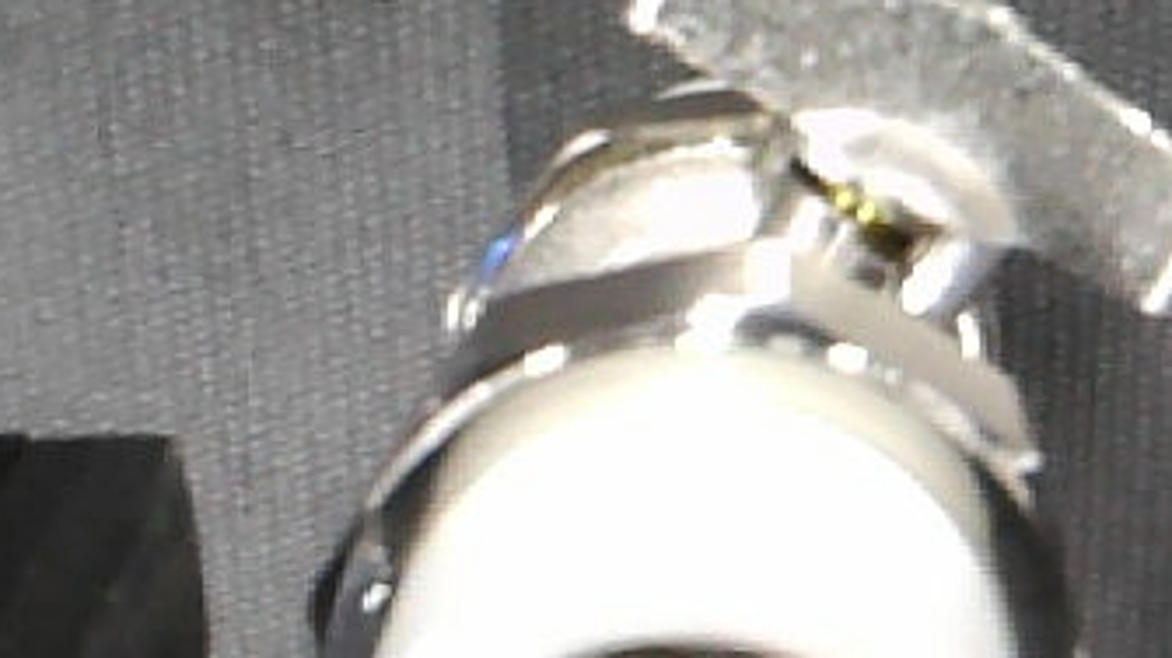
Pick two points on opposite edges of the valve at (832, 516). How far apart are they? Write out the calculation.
Actual size ≈ 4.0 cm
Endpoints: (428, 417), (1063, 573)
Size in the image = √((1063 − 428)² + (573 − 417)²) = 654 px
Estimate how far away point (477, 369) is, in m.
0.107
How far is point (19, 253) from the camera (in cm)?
18.2
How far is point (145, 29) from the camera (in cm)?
17.5
